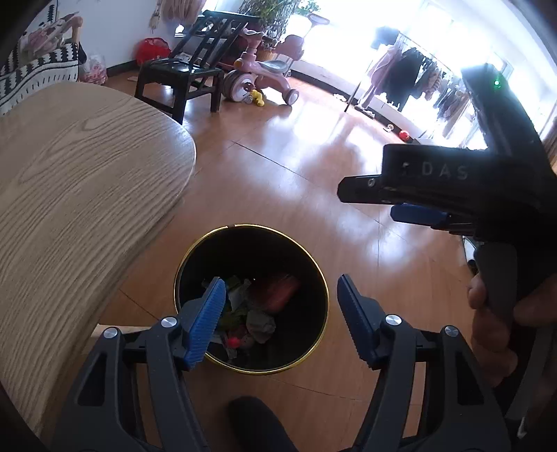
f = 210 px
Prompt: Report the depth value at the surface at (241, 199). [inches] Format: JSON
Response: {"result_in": 29.6}

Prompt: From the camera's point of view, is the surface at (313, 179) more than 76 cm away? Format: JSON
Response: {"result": true}

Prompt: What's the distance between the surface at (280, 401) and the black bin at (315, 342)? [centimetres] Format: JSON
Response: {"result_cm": 29.1}

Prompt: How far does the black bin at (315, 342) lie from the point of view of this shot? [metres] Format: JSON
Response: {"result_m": 0.283}

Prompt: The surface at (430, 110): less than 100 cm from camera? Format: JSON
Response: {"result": false}

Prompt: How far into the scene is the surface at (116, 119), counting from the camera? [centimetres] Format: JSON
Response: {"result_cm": 15.2}

